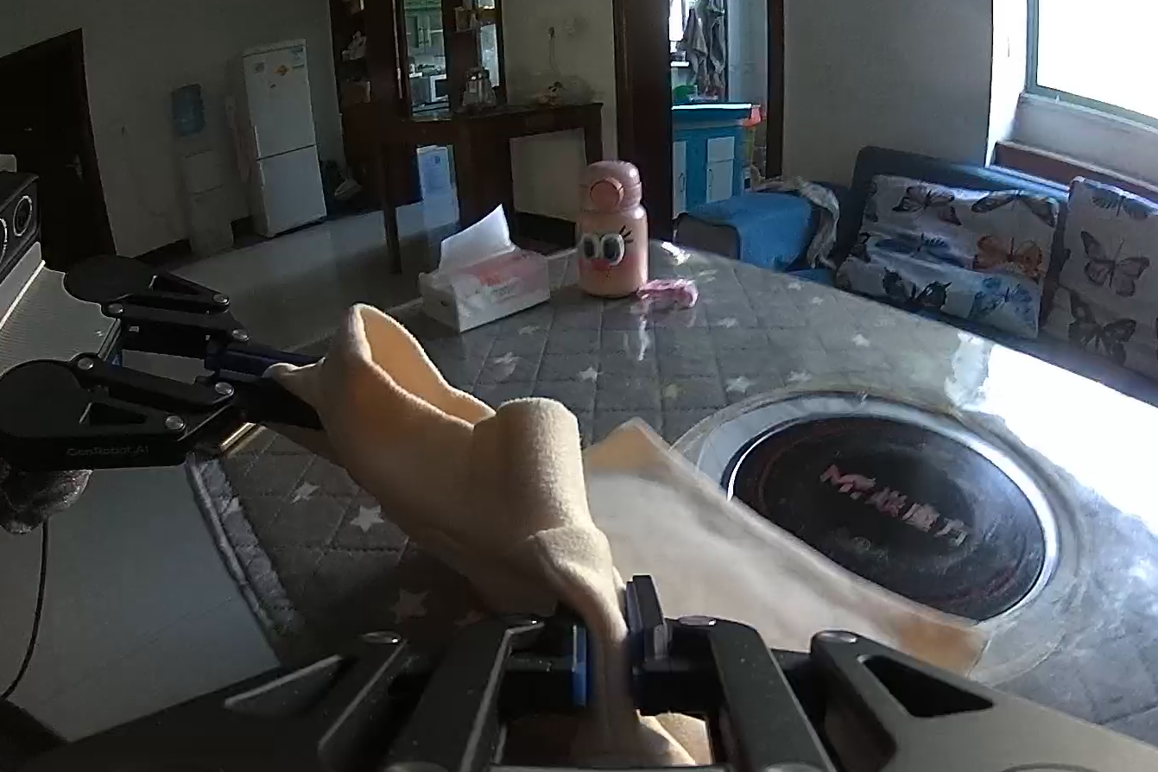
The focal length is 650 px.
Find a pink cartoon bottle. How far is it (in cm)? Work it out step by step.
Position in the image: (612, 221)
Edge pixels: (577, 229), (645, 228)
Apparent size = √((645 - 577)² + (229 - 228)²) = 68 px
Physical size ≈ 7.7 cm
Depth = focal length · physical size / apparent size = 650 · 7.7 / 68 = 73.6 cm
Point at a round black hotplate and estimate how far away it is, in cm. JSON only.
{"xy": [895, 502], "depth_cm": 41.1}
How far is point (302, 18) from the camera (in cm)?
387.7
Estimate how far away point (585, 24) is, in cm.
255.0
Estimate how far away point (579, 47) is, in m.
2.64
